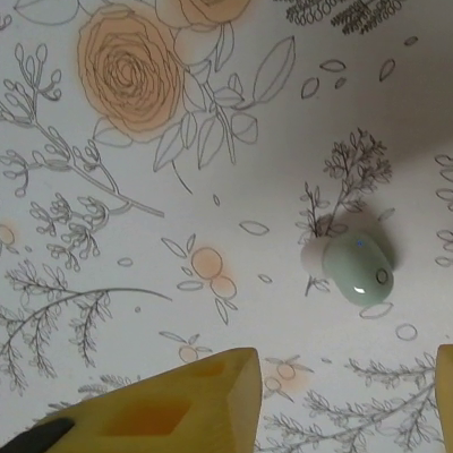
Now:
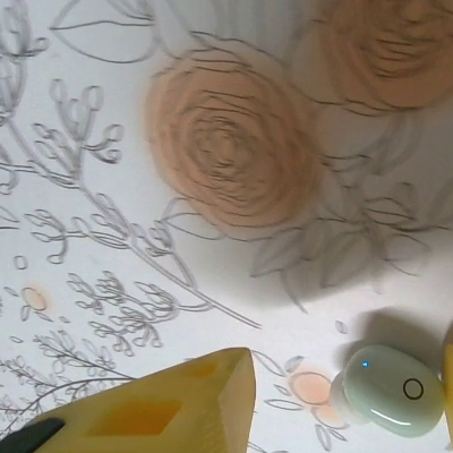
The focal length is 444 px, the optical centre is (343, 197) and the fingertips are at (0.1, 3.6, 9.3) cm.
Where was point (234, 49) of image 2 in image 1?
[124, 2]
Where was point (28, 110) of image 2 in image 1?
[0, 71]
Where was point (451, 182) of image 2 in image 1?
[259, 68]
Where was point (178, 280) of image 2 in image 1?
[106, 188]
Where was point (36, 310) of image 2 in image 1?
[7, 245]
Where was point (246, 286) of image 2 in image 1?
[151, 181]
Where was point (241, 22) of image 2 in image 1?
out of view
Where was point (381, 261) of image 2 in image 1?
[230, 137]
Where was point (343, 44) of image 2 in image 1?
out of view
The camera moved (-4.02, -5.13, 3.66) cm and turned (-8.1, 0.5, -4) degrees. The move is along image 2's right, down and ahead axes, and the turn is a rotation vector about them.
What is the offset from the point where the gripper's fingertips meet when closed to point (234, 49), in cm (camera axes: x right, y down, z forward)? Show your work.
Same point in image 1: (124, 2)
Lens distortion: small
Corrected for the turn = (124, 2) rotated by (8.1, -0.5, 4) degrees = (119, -96)
Parallax in y = -96 − 49 = -145 px
Pixels from centre = -96 − 197 = -293 px
Depth = (focal length × move down − pixels from centre × move ahead) ÷ parallax = (444 × (-5.13) − (-293) × 3.66) ÷ (-145) = (-2277.72 − (-1072.38)) ÷ (-145) = -1205.34 ÷ (-145) = 8.3 cm
Right of the camera = (x − centre x) × depth ÷ focal length = (234 − 343) × 8.3 ÷ 444 = -2.0 cm
Down from the camera = (y − centre y) × depth ÷ focal length = (49 − 197) × 8.3 ÷ 444 = -2.8 cm
From the fingertips = (right, down, depth) − fingertips = (-2.0, -2.8, 8.3) − (0.1, 3.6, 9.3) = (-2.1, -6.4, -1.0) cm
Would closing now pinch that exact spot? no
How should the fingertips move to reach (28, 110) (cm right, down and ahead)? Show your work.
Same point in image 1: (0, 71)
Lens distortion: small
Corrected for the turn = (0, 71) rotated by (8.1, -0.5, 4) degrees = (-14, -27)
Parallax in y = -27 − 110 = -137 px
Pixels from centre = -27 − 197 = -224 px
Depth = (focal length × move down − pixels from centre × move ahead) ÷ parallax = (444 × (-5.13) − (-224) × 3.66) ÷ (-137) = (-2277.72 − (-819.84)) ÷ (-137) = -1457.88 ÷ (-137) = 10.6 cm
Right of the camera = (x − centre x) × depth ÷ focal length = (28 − 343) × 10.6 ÷ 444 = -7.5 cm
Down from the camera = (y − centre y) × depth ÷ focal length = (110 − 197) × 10.6 ÷ 444 = -2.1 cm
From the fingertips = (right, down, depth) − fingertips = (-7.5, -2.1, 10.6) − (0.1, 3.6, 9.3) = (-7.6, -5.7, 1.3) cm
Would closing now pinch that exact spot? no
